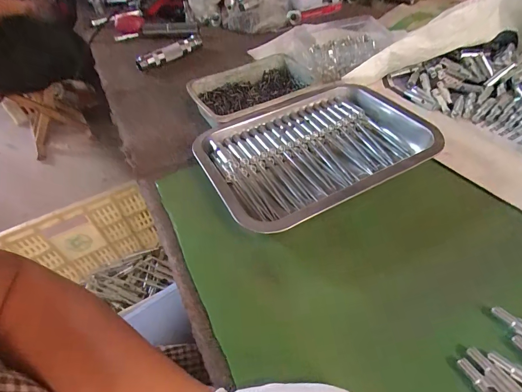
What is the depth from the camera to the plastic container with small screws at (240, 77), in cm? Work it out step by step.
Edges: (199, 111), (308, 70)
True size across the view ≈ 17.8 cm
Size in the image = sqrt((308 - 199)^2 + (111 - 70)^2) = 116 px
Focal length ≈ 320 px
Distance = focal length * true size / size in the image = 320 * 17.8 / 116 = 49.1 cm
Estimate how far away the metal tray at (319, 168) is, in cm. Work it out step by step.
Edges: (231, 214), (426, 120)
True size across the view ≈ 26.1 cm
Size in the image = sqrt((426 - 231)^2 + (214 - 120)^2) = 216 px
Distance = focal length * true size / size in the image = 320 * 26.1 / 216 = 38.7 cm
